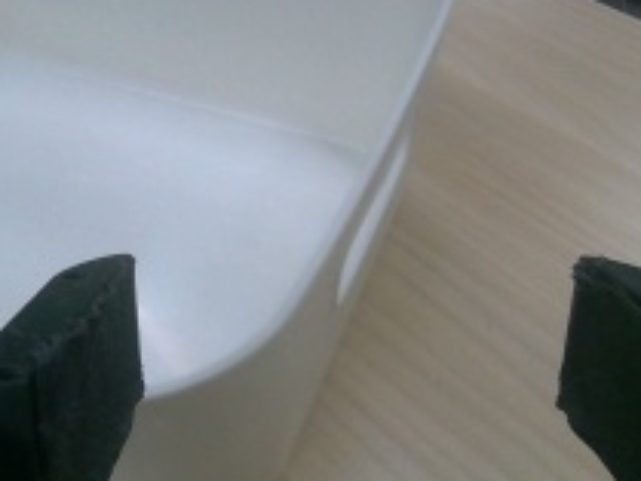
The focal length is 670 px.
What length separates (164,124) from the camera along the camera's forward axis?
307 mm

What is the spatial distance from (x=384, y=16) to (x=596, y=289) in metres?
0.191

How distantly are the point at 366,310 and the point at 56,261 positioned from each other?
119mm

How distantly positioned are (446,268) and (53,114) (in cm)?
19.4

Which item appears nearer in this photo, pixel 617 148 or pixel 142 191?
pixel 142 191

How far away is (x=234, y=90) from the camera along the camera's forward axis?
1.010 ft

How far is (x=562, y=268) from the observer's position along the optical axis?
26.1 centimetres

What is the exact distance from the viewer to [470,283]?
25.4cm

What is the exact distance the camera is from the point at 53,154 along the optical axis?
29.1cm

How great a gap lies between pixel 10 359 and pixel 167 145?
0.787 ft

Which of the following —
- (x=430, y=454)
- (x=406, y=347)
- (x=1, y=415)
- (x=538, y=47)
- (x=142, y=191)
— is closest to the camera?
(x=1, y=415)

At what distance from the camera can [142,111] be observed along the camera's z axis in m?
0.312

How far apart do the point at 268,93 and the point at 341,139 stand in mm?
40

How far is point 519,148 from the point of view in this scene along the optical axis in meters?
0.306

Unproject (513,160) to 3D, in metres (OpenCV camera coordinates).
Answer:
(0.085, -0.035, 0.301)

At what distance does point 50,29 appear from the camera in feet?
1.059

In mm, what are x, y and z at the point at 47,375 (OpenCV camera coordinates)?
(-28, 14, 68)

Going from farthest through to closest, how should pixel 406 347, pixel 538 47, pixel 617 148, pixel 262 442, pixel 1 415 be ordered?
pixel 538 47
pixel 617 148
pixel 406 347
pixel 262 442
pixel 1 415

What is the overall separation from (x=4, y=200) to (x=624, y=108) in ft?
0.947

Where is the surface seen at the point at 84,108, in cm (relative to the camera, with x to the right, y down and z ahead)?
(-11.2, -6.3, 31.2)

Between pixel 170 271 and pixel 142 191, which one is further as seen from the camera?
pixel 142 191

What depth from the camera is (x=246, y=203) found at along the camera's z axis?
0.276 meters
